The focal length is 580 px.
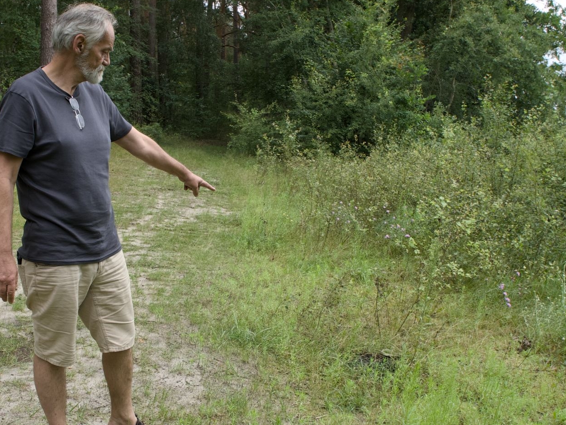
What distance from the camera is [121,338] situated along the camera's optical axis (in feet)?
9.09

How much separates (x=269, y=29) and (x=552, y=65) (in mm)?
10834

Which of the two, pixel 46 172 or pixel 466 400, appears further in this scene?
pixel 466 400

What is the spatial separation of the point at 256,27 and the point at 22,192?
22663 millimetres

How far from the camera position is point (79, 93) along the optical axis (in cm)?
266

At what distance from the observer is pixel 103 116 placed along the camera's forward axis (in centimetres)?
278

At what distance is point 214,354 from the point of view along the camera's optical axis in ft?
13.6

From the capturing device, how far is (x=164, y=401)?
11.2 feet

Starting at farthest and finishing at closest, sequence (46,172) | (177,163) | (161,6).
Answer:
1. (161,6)
2. (177,163)
3. (46,172)

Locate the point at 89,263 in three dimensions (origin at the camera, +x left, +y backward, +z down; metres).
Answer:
(0.88, -2.59, 0.23)

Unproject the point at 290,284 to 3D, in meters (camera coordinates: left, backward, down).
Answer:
(-0.07, -5.76, 0.71)

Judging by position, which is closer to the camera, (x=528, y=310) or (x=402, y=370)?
(x=402, y=370)

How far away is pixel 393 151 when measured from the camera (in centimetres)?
1012

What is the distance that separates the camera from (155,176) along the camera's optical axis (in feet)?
46.3

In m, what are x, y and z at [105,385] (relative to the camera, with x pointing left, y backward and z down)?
(1.11, -3.55, 1.08)

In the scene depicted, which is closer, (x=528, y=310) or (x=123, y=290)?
(x=123, y=290)

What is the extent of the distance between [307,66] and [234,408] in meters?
16.2

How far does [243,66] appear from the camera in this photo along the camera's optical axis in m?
24.4

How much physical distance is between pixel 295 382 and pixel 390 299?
175 centimetres

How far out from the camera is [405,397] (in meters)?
3.62

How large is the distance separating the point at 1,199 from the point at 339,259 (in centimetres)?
476

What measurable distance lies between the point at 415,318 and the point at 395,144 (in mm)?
6348

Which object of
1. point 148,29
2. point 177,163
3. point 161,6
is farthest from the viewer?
point 161,6
